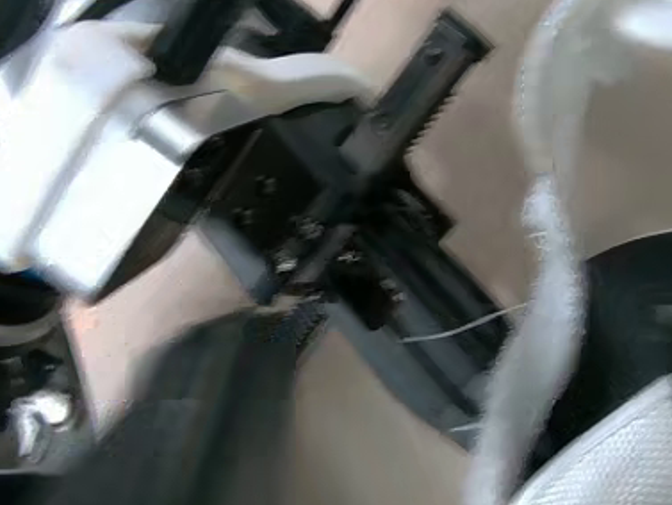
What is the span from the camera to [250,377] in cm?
7.8

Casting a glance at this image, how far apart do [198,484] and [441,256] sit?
12.2 centimetres

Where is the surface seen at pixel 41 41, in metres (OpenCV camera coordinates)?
(-0.052, -0.037, 0.128)

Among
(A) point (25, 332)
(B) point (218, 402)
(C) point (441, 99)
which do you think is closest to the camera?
(B) point (218, 402)

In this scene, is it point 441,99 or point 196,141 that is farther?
point 441,99

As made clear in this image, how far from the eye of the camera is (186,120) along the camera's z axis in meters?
0.125

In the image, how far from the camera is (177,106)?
12.7cm

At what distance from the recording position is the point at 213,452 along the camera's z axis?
0.065 metres

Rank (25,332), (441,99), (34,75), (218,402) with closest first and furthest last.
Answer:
1. (218,402)
2. (34,75)
3. (441,99)
4. (25,332)

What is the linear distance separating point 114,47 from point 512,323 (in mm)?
105

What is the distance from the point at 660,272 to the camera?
0.505ft

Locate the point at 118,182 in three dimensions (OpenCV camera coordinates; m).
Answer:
(-0.037, -0.012, 0.125)

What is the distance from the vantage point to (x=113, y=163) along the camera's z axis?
12.4 centimetres

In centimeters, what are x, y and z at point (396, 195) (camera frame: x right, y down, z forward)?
(1.6, -1.5, 18.5)

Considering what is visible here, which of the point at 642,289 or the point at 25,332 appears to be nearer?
the point at 642,289

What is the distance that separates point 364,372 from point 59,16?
14.4cm

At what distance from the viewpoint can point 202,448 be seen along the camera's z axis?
65 mm

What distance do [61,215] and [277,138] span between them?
6.0cm

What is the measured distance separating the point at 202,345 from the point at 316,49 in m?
0.150

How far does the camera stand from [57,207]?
5.07 inches

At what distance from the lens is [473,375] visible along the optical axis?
15.9cm

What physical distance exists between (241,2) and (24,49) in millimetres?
42

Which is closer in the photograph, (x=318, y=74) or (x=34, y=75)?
(x=34, y=75)
